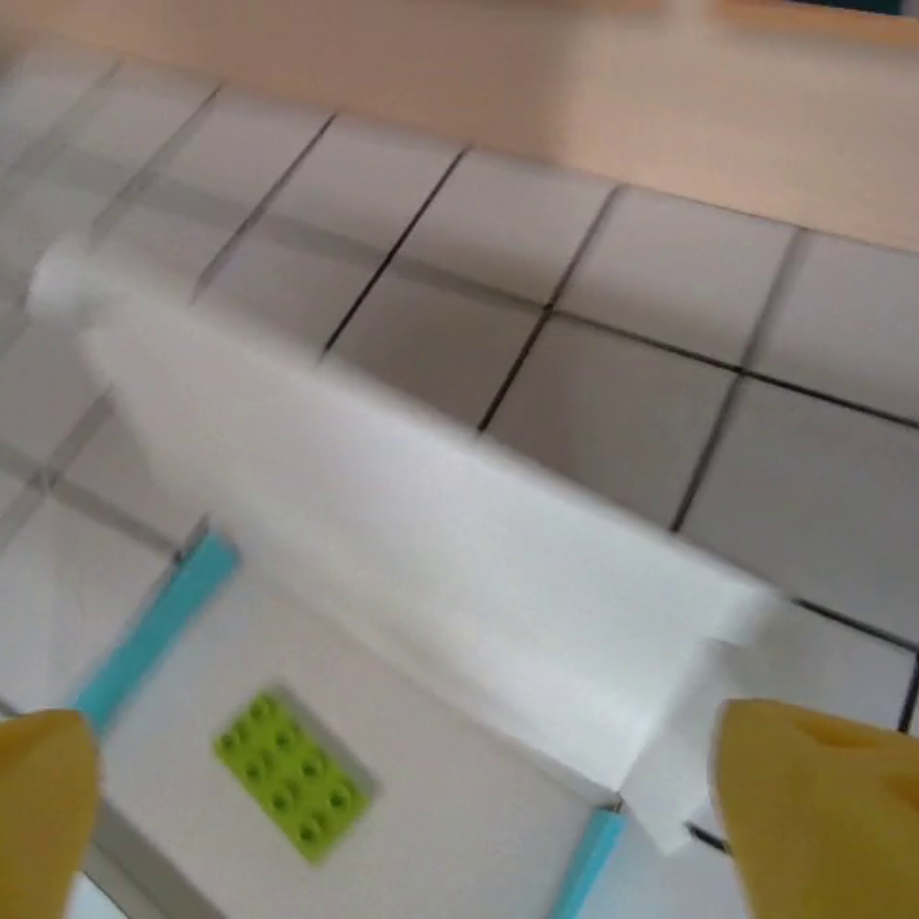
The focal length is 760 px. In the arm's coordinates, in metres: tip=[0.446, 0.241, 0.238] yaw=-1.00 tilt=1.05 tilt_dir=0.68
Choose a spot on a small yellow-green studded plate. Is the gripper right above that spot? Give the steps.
Small yellow-green studded plate: at (293, 776)
Going straight down, the gripper lands at: (518, 885)
Error right in the image ≈ -0.084 m
Error up in the image ≈ 0.040 m
Image right, in the arm's axes = (cos(yaw), sin(yaw)) = (cos(-1.00), sin(-1.00)) = (0.540, -0.841)
Image up, in the arm's axes = (-sin(yaw), cos(yaw)) = (0.841, 0.540)
Move = error right × image right + error up × image up = -0.084 × (0.540, -0.841) + 0.040 × (0.841, 0.540) = (-0.012, 0.092) m
Target = tip + move = (0.446, 0.241) + (-0.012, 0.092) = (0.434, 0.333) m
Length of the move = √((-0.012)² + 0.092²) = 0.093 m
Lined up (within 0.02 m)? 0.093 ≥ 0.02, so no
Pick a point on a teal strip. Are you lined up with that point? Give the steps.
Teal strip: at (213, 563)
Going straight down, the gripper lands at: (518, 885)
Error right in the image ≈ -0.124 m
Error up in the image ≈ 0.133 m
Image right, in the arm's axes = (cos(yaw), sin(yaw)) = (cos(-1.00), sin(-1.00)) = (0.540, -0.841)
Image up, in the arm's axes = (-sin(yaw), cos(yaw)) = (0.841, 0.540)
Move = error right × image right + error up × image up = -0.124 × (0.540, -0.841) + 0.133 × (0.841, 0.540) = (0.045, 0.176) m
Target = tip + move = (0.446, 0.241) + (0.045, 0.176) = (0.491, 0.417) m
Length of the move = √(0.045² + 0.176²) = 0.182 m
Lined up (within 0.02 m)? 0.182 ≥ 0.02, so no
